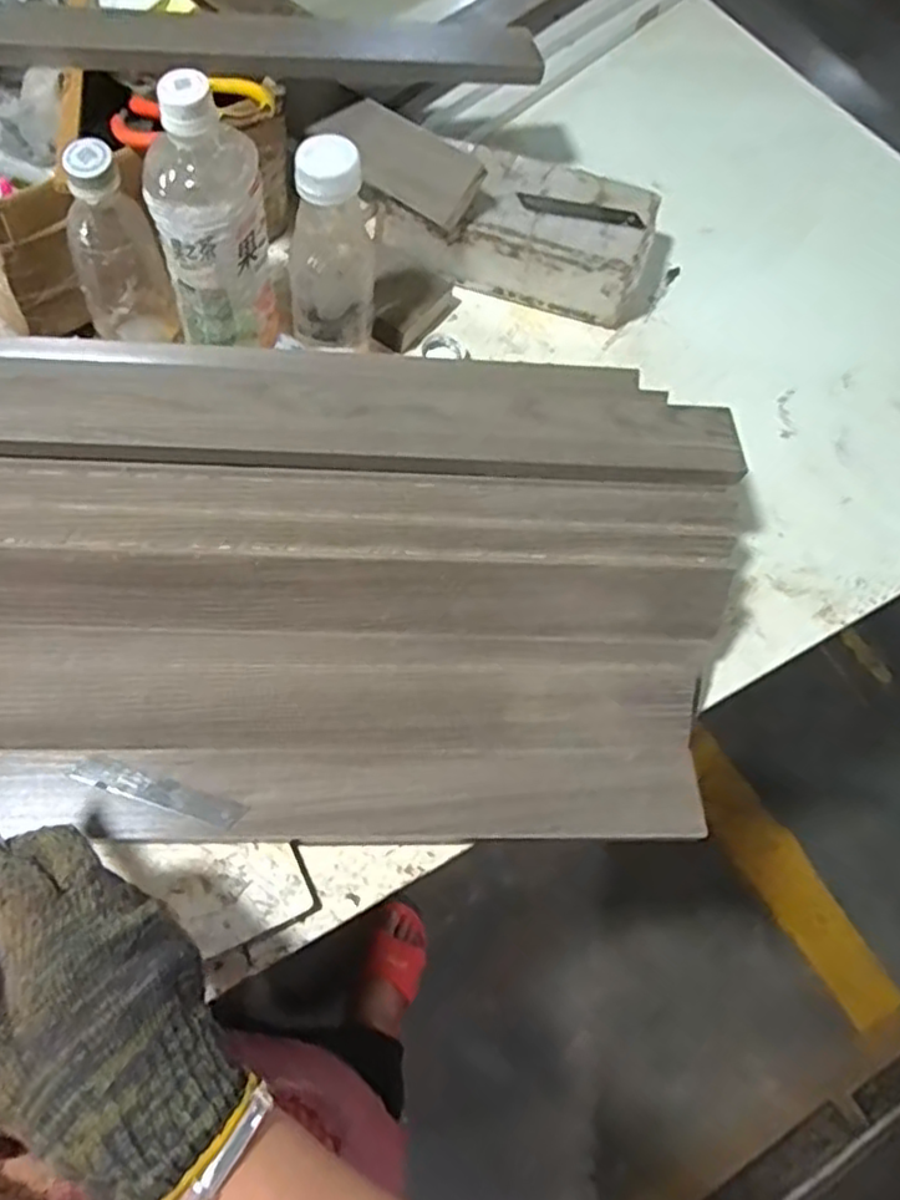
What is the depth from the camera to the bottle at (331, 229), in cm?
51.2
